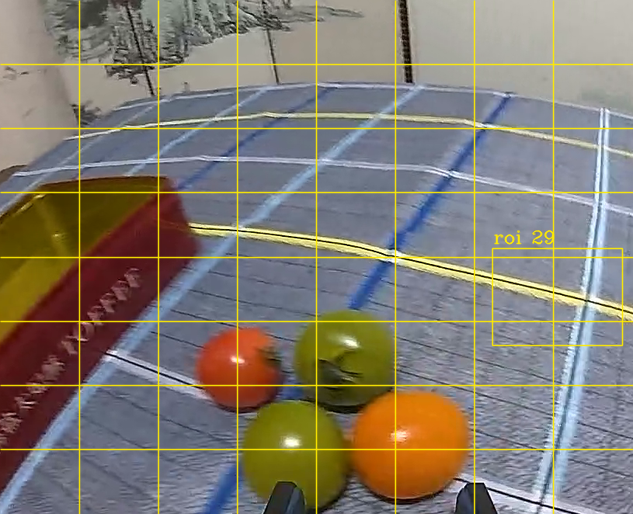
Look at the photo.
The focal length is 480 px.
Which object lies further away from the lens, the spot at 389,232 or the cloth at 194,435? spot at 389,232
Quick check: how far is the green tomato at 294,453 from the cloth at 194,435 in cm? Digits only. 6.6
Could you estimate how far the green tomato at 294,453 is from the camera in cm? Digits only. 13.0
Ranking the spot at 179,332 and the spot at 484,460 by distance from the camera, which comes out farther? spot at 179,332
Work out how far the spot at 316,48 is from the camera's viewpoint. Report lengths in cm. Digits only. 103.9
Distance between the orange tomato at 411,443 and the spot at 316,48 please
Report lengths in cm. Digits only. 106.2
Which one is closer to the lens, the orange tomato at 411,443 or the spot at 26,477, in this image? orange tomato at 411,443
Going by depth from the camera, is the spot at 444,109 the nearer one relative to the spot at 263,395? No.
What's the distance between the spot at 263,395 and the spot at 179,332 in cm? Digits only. 7.7
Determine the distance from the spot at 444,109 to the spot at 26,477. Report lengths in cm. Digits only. 44.0
